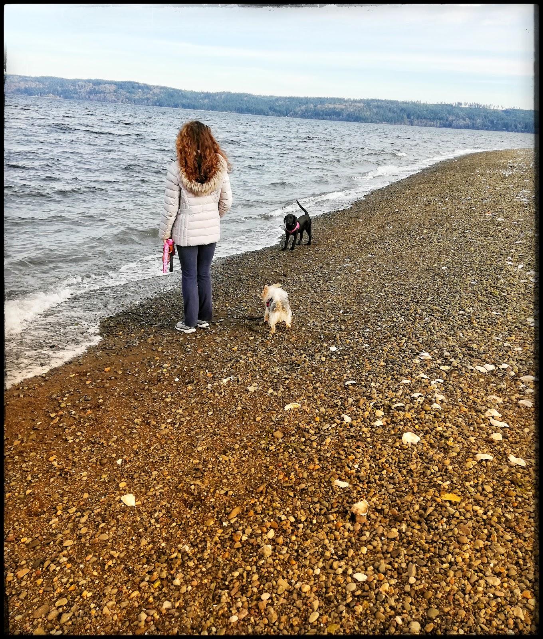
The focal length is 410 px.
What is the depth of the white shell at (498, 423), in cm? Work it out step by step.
Edges: (489, 420), (508, 426)
Actual size ≈ 20.2 cm
Size in pixels = √((508 − 489)² + (426 − 420)²) = 20 px
Distance = focal length × actual size / size in pixels = 410 × 20.2 / 20 = 414.1 cm
